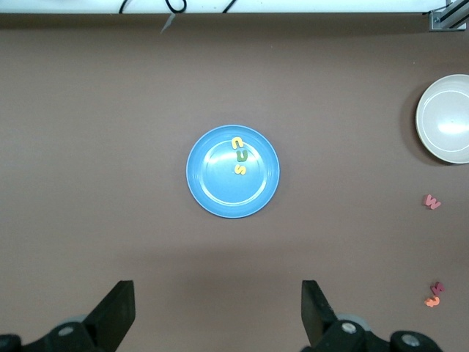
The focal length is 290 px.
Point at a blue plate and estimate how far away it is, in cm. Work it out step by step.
Pixel: (233, 166)
Edge pixels: (186, 171), (279, 171)
Apparent size = 279 - 186 = 93 px
Physical size ~ 19.7 cm
Distance = focal length * physical size / apparent size = 290 * 19.7 / 93 = 61.4 cm
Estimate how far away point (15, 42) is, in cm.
61.0
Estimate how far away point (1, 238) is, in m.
0.605
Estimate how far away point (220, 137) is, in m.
0.615
